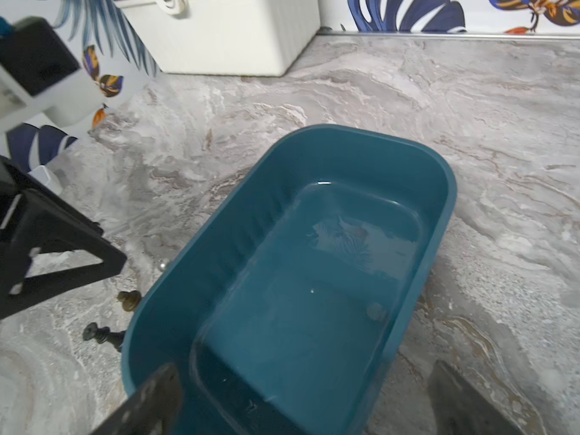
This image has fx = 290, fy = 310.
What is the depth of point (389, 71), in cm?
42.5
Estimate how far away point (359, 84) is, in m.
0.42
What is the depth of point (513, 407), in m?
0.18
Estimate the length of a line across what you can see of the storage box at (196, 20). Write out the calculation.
Physical span ≈ 34.7 cm
Edge pixels: (129, 20), (319, 20)
Span in the image = 319 - 129 = 190 px
